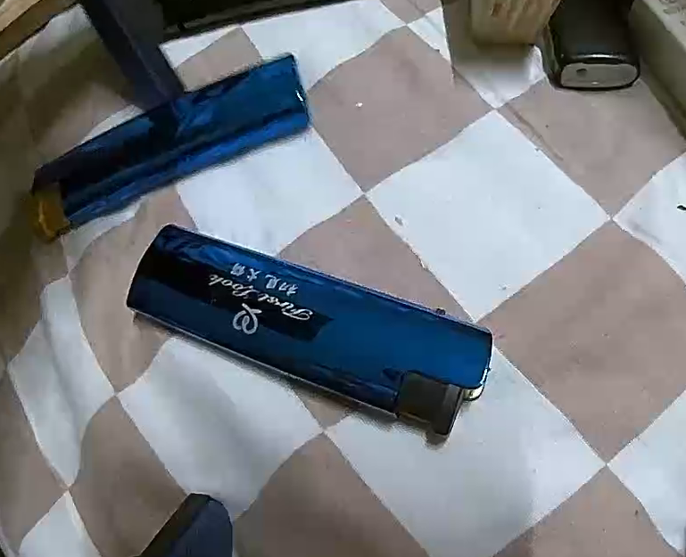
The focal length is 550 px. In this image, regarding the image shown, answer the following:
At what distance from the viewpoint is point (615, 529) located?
10.1 centimetres

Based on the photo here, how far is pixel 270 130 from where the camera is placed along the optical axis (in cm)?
14.2

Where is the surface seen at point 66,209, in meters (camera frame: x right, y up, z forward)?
(-0.084, 0.022, 0.151)

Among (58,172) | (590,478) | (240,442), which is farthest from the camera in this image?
(58,172)

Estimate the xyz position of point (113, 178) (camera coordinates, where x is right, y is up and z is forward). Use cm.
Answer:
(-6.7, 2.9, 14.7)

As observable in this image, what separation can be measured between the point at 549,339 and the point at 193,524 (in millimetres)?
86

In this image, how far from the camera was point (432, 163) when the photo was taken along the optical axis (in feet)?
0.442

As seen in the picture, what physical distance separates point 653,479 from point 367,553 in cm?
6.7

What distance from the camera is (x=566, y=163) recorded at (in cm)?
12.7

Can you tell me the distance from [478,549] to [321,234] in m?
0.082

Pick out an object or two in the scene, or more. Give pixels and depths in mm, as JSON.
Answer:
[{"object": "glossy blue lighter", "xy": [310, 323], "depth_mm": 119}]

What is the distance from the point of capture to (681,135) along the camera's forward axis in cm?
11.9

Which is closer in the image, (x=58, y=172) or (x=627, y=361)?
(x=627, y=361)

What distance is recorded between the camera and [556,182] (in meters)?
0.127

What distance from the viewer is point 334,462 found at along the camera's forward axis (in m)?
0.121

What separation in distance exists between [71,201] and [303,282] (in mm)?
82

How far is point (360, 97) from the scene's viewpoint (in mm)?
144

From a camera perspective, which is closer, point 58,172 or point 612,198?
point 612,198
